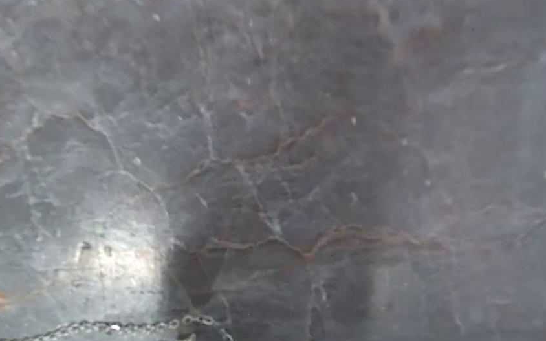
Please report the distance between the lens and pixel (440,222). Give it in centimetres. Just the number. 10.7
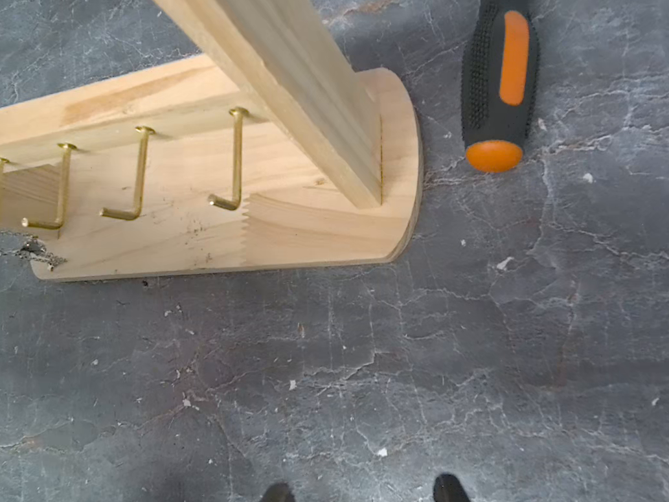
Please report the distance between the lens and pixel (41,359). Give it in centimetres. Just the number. 28.7
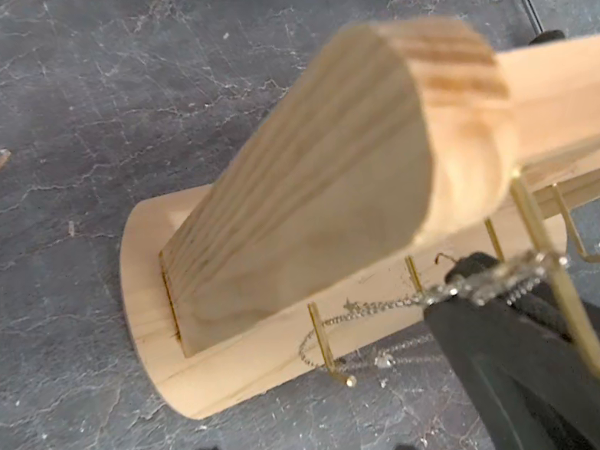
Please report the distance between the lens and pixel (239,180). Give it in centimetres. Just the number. 10.3
